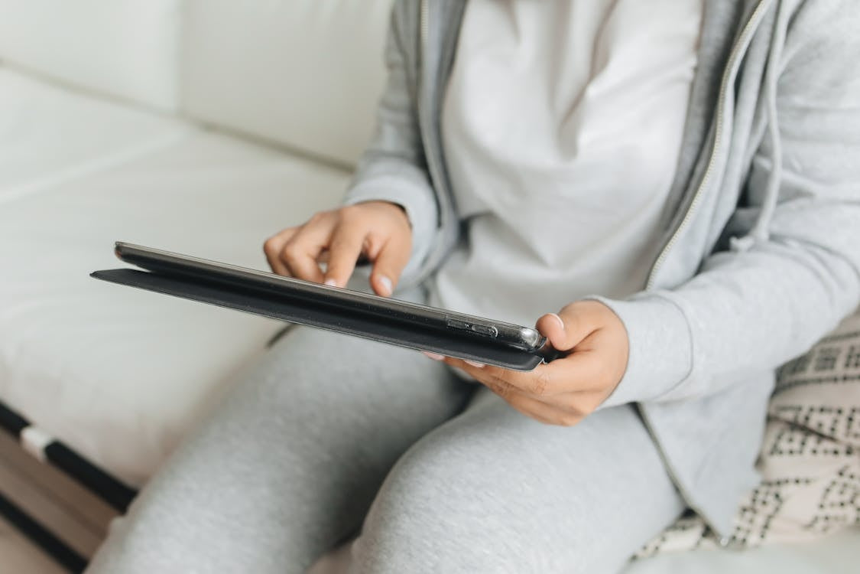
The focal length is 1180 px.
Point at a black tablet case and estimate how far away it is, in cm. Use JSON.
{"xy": [328, 317], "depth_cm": 62.4}
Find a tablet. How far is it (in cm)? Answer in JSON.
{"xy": [332, 307], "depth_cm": 62.9}
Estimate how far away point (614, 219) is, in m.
0.827
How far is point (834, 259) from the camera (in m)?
0.759
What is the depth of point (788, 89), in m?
0.768
